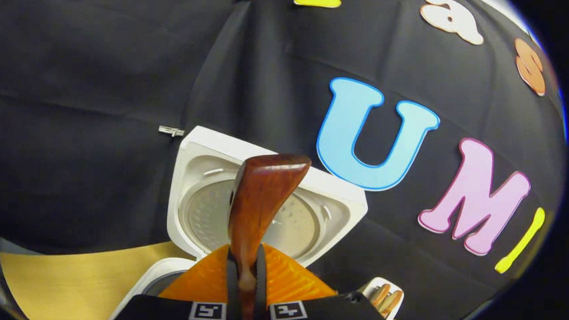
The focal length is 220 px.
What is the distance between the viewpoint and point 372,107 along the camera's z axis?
1.875 ft

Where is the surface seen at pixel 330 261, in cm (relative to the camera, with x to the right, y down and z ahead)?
(17.0, 38.6, 64.2)

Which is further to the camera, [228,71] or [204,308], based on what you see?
[228,71]

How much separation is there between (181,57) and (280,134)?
0.51 meters

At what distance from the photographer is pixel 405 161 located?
554 millimetres

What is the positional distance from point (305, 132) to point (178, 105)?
18.54 inches

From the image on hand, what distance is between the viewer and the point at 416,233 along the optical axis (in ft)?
1.74

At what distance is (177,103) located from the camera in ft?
2.28

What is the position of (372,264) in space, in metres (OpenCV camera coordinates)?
(0.308, 0.390, 0.596)

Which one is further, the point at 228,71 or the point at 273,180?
the point at 228,71

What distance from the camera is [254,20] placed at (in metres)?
0.67

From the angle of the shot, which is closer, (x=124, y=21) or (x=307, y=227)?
(x=307, y=227)

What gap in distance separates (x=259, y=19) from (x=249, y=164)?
2.720 ft

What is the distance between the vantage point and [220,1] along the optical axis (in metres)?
0.64

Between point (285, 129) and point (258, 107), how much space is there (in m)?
0.12

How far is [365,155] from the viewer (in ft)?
1.94

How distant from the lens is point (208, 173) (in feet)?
0.77
